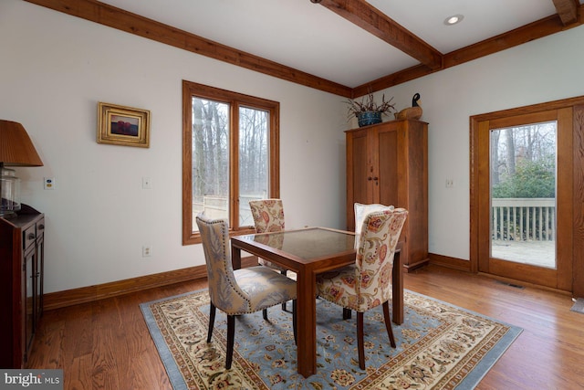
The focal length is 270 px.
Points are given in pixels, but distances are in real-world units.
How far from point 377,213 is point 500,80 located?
2.86 metres

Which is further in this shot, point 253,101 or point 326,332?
point 253,101

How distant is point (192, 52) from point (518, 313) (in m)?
4.19

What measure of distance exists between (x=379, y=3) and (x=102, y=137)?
2.92 meters

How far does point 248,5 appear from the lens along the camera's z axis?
2.58 metres

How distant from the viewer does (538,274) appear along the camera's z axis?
2.93 metres

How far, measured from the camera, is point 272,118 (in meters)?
3.94

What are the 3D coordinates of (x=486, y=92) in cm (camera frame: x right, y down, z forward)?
(235, -123, 329)

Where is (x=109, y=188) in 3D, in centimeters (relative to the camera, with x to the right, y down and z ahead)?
(-181, -6, 270)

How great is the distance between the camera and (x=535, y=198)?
299 cm

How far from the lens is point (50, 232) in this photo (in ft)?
8.01

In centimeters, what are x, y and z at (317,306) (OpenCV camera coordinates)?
(23, 103, 253)

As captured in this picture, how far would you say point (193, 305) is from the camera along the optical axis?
2539mm

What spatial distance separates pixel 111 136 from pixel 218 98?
1305mm

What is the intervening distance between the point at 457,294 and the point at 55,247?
3.87m

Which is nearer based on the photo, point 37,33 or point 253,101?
point 37,33

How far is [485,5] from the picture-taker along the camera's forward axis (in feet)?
8.53

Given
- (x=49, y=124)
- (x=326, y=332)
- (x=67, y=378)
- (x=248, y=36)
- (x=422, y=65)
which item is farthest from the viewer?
(x=422, y=65)

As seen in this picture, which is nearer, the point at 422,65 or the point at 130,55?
the point at 130,55

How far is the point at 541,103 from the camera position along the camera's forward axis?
2879 mm

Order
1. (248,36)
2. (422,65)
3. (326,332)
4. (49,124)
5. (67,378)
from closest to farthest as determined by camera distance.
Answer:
(67,378) → (326,332) → (49,124) → (248,36) → (422,65)

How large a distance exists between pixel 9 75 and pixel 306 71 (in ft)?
10.8

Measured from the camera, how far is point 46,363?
1.69 m
